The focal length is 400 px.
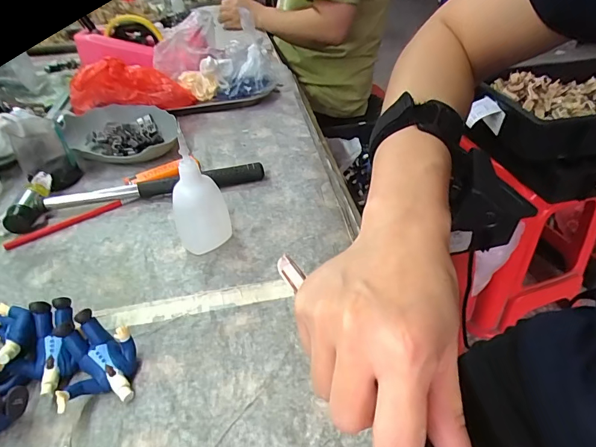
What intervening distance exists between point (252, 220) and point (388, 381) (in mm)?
251

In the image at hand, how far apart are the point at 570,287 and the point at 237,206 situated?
1.124 meters

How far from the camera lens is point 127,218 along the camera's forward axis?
398mm

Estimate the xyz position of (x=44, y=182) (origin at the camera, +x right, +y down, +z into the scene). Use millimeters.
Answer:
(-272, -44, 429)

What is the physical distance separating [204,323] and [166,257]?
87mm

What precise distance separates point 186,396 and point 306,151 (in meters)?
0.314

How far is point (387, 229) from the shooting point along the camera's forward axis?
20.5 cm

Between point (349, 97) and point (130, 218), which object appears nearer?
point (130, 218)

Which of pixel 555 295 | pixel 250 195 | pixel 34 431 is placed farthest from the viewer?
pixel 555 295

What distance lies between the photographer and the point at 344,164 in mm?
940

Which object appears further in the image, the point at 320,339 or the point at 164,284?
the point at 164,284

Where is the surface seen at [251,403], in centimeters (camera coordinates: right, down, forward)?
(-2.7, 10.6, 23.5)

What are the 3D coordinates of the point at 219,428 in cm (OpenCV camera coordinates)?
(-4.4, 11.6, 22.6)

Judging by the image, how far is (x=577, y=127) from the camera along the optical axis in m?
0.763

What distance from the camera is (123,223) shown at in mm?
392

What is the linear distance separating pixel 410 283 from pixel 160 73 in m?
0.516

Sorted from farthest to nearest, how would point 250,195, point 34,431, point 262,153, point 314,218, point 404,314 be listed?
point 262,153 → point 250,195 → point 314,218 → point 34,431 → point 404,314

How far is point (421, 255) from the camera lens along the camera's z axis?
0.618ft

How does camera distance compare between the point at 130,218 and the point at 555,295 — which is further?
the point at 555,295

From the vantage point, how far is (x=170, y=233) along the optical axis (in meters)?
0.373

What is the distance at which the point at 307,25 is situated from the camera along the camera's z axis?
991 mm

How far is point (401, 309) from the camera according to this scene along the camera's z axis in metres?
0.162

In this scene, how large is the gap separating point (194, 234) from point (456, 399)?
0.782 feet
